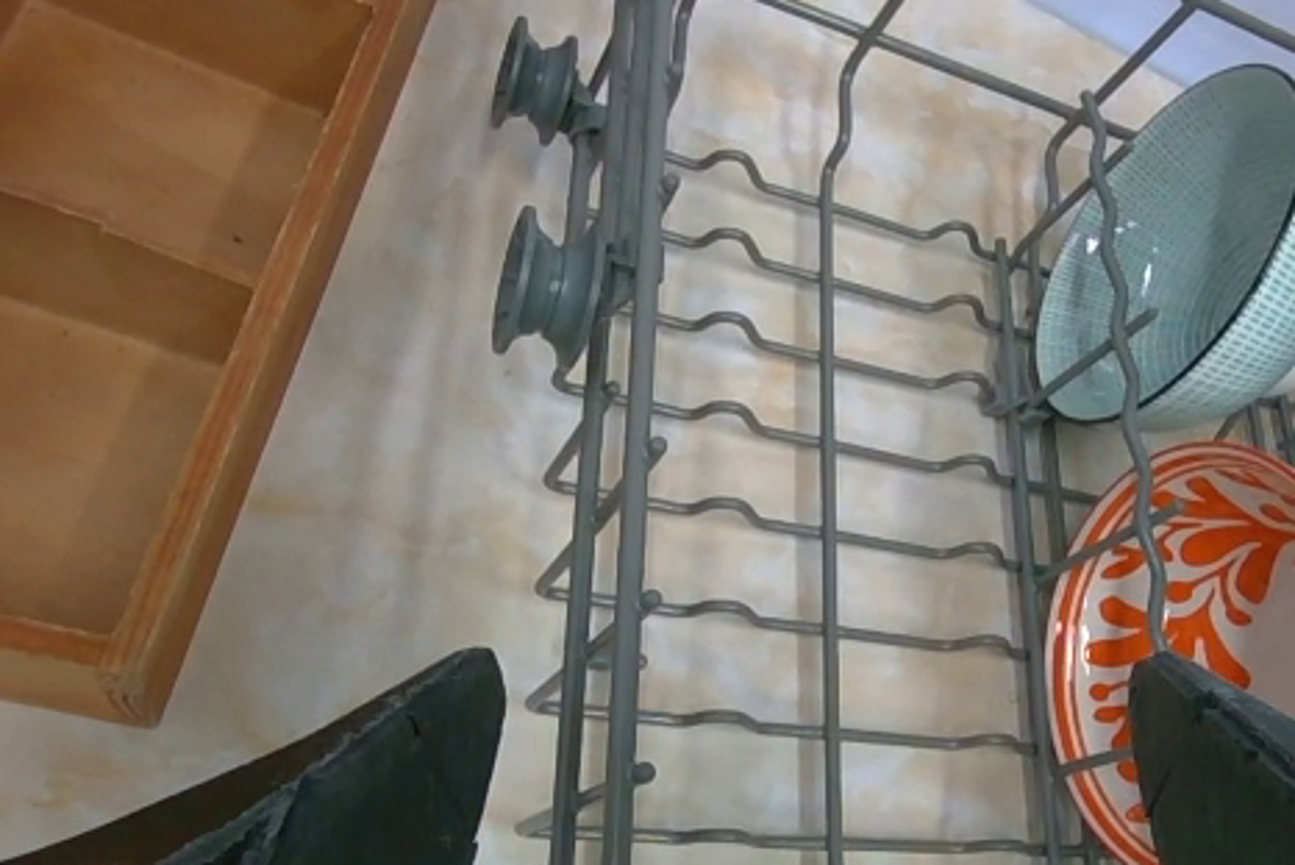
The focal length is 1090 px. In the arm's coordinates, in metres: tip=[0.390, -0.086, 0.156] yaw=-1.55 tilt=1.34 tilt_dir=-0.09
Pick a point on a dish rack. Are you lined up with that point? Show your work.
Dish rack: at (562, 290)
Going straight down, the gripper lands at: (584, 839)
Gap right in the picture ~ -0.034 m
Gap up in the picture ~ 0.088 m
Picture right, in the arm's axes = (cos(yaw), sin(yaw)) = (cos(-1.55), sin(-1.55)) = (0.021, -1.000)
Picture up, in the arm's axes = (-sin(yaw), cos(yaw)) = (1.000, 0.021)
Move = gap right * picture right + gap up * picture up = -0.034 * (0.021, -1.000) + 0.088 * (1.000, 0.021) = (0.087, 0.036) m
New position = tip + move = (0.390, -0.086) + (0.087, 0.036) = (0.477, -0.050) m
Distance to move = sqrt(0.087**2 + 0.036**2) = 0.094 m
Lined up (within 0.02 m)? 0.094 >= 0.02, so no
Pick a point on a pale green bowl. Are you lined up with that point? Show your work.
Pale green bowl: at (1235, 207)
Going straight down, the gripper lands at: (584, 839)
Gap right in the picture ~ 0.161 m
Gap up in the picture ~ 0.188 m
Picture right, in the arm's axes = (cos(yaw), sin(yaw)) = (cos(-1.55), sin(-1.55)) = (0.021, -1.000)
Picture up, in the arm's axes = (-sin(yaw), cos(yaw)) = (1.000, 0.021)
Move = gap right * picture right + gap up * picture up = 0.161 * (0.021, -1.000) + 0.188 * (1.000, 0.021) = (0.191, -0.157) m
New position = tip + move = (0.390, -0.086) + (0.191, -0.157) = (0.581, -0.243) m
Distance to move = sqrt(0.191**2 + (-0.157)**2) = 0.247 m
Lined up (within 0.02 m)? 0.247 >= 0.02, so no
